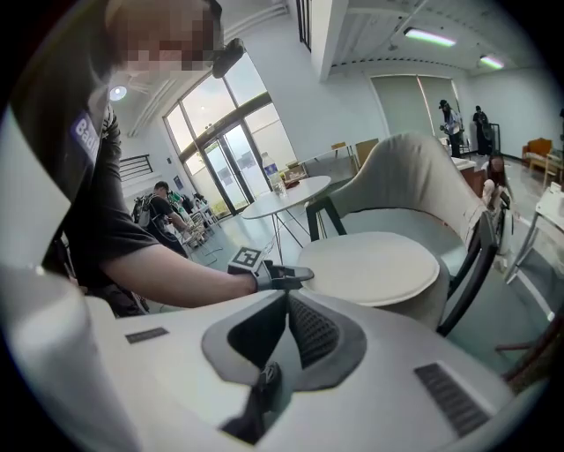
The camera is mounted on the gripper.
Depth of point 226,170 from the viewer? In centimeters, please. 361.9
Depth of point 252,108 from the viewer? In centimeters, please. 272.2
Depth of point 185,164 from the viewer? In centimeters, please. 361.5
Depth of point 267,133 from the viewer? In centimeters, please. 301.9
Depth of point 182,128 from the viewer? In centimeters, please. 306.5
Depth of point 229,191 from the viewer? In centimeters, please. 390.1
